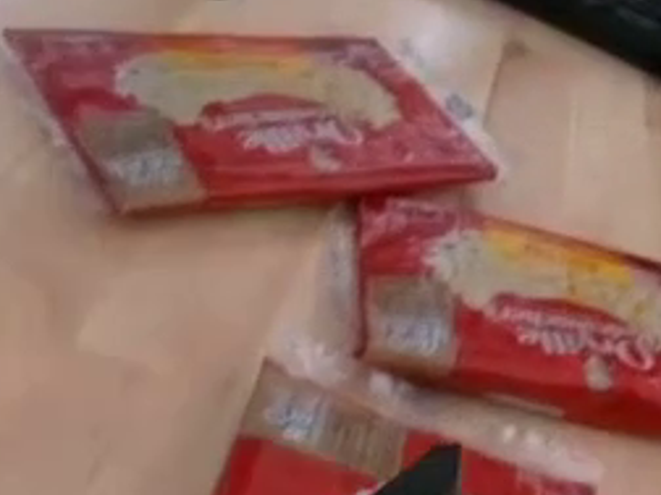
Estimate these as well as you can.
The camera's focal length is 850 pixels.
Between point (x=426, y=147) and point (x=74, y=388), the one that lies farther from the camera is point (x=426, y=147).
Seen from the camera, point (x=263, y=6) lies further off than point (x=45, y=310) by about 177 millimeters.
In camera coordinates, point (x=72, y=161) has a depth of 307 millimeters.
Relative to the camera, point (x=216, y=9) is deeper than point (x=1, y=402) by 186 millimeters.
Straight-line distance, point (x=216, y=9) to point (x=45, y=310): 205 millimeters.
